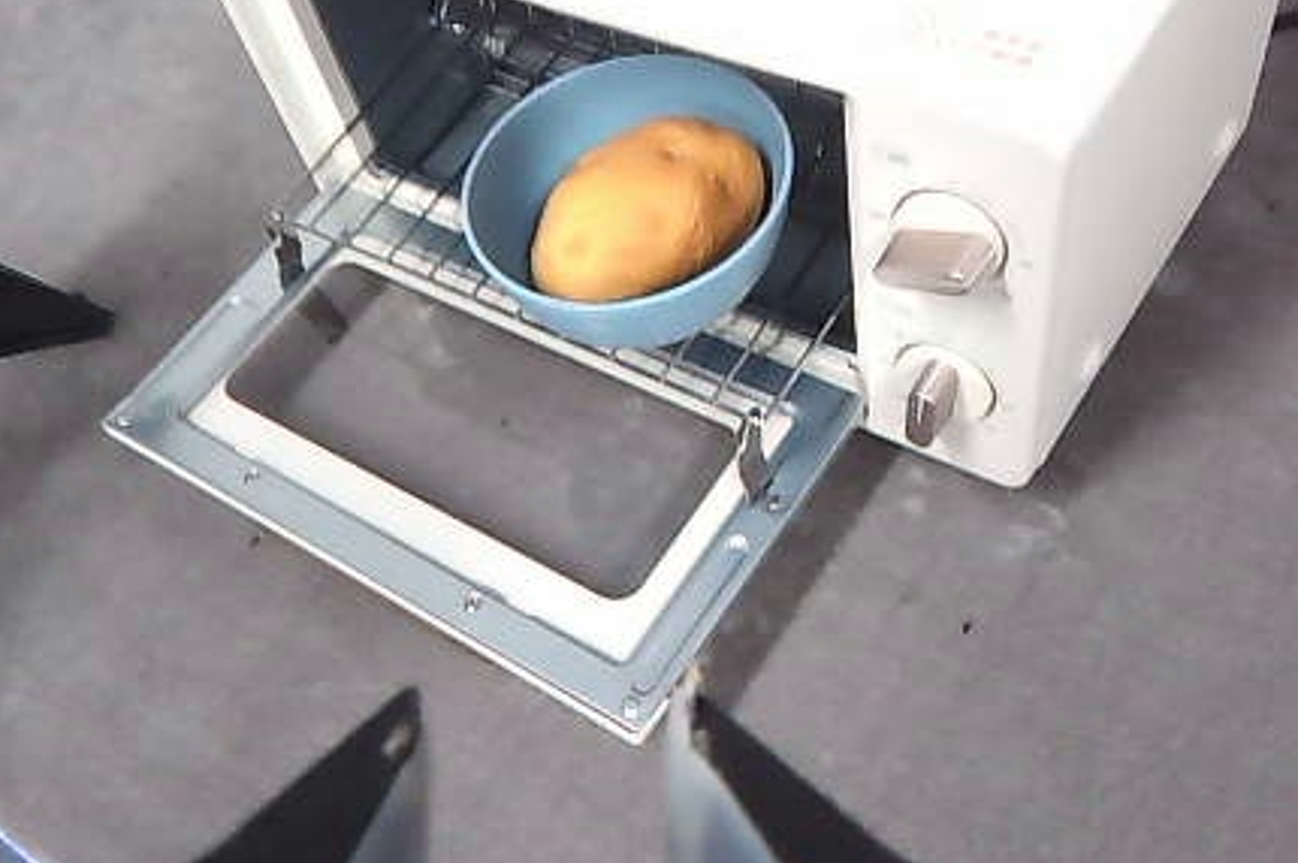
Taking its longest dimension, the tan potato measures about 3 inches.
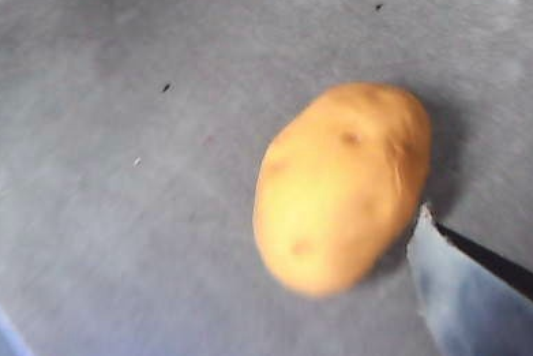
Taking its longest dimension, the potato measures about 4 inches.
